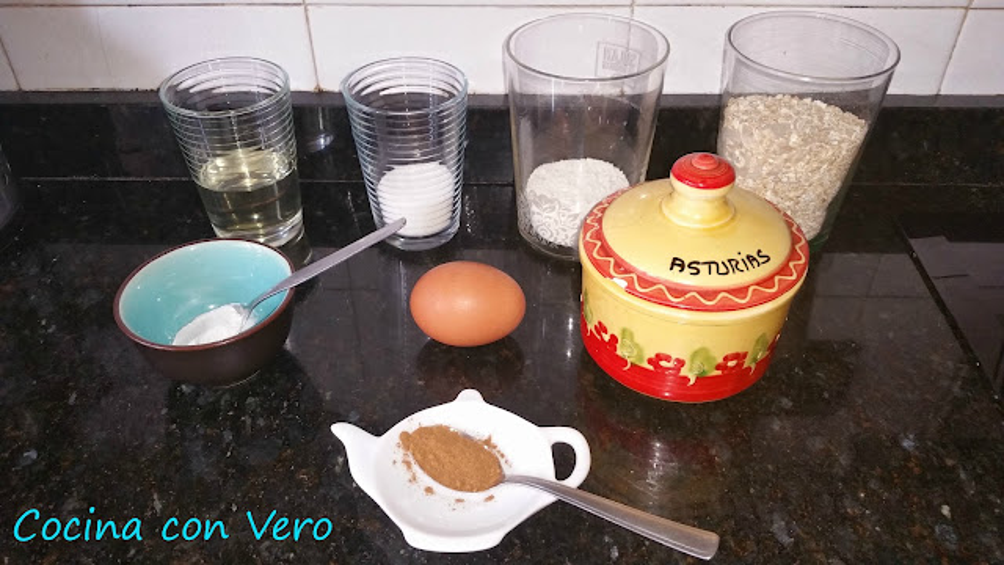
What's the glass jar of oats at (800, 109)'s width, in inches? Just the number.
3.4

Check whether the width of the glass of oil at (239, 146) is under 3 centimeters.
no

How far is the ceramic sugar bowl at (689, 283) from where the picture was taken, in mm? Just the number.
554

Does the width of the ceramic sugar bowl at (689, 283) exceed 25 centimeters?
no

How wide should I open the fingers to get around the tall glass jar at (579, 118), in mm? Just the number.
86

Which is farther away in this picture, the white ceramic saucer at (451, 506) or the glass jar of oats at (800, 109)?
glass jar of oats

